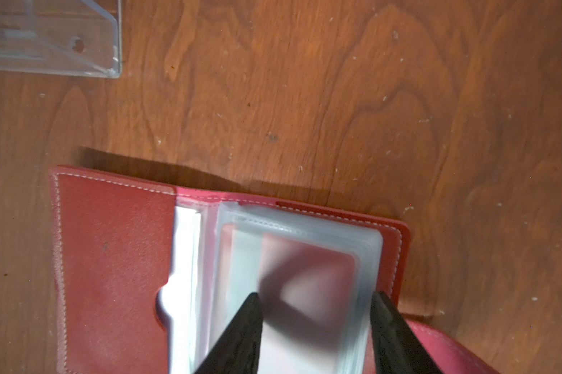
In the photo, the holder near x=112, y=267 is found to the left of the gripper.
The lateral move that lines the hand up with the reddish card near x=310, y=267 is 1 millimetre left.
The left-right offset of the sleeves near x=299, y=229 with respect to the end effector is 5 millimetres left.
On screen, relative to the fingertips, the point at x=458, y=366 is lower.
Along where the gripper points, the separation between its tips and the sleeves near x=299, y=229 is 11 millimetres.
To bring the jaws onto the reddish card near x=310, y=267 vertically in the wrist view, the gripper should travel 15 millimetres up.
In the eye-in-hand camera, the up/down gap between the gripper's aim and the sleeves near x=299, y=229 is 26 millimetres up.
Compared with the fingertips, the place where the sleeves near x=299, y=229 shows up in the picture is higher.
